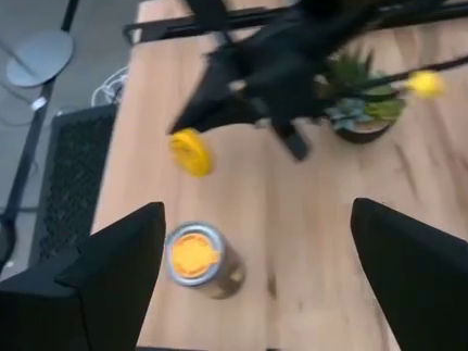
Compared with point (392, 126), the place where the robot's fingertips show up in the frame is lower.
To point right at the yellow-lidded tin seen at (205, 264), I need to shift 27 mm to the left and 102 mm down.
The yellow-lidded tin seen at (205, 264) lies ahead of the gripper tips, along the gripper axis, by 116 mm.
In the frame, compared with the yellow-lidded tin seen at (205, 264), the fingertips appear higher.
